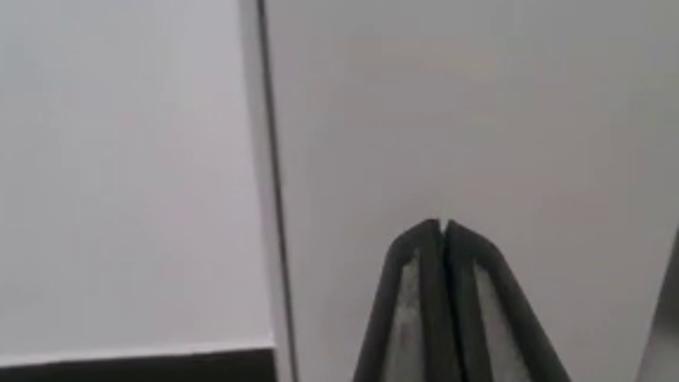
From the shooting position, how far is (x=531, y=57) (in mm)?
368

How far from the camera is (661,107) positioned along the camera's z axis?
39.1cm

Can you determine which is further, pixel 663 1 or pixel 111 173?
pixel 111 173

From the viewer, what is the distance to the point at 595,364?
1.587 feet

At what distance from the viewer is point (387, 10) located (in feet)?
1.14

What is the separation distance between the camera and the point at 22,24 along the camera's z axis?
23.86 inches

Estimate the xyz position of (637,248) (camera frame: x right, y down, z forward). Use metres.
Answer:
(0.172, 0.033, 0.439)

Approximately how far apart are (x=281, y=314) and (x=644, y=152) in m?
0.21

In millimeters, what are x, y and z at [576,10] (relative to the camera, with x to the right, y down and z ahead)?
(108, -81, 359)

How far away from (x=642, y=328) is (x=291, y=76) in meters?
0.28

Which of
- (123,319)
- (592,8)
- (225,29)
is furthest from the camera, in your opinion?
(123,319)

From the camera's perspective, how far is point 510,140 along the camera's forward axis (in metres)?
0.39

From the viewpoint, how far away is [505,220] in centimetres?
41.5

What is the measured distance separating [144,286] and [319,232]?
38.1 cm

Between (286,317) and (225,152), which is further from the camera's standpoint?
(225,152)

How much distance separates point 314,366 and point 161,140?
0.29 metres

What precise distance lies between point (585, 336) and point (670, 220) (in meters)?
0.09

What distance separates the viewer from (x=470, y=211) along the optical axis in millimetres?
408

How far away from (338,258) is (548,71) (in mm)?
142

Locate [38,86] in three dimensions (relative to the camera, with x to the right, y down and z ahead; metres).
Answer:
(-0.234, -0.080, 0.630)

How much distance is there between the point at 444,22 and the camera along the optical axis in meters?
0.35

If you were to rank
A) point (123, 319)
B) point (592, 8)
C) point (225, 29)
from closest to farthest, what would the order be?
1. point (592, 8)
2. point (225, 29)
3. point (123, 319)

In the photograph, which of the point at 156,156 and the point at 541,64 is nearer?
the point at 541,64
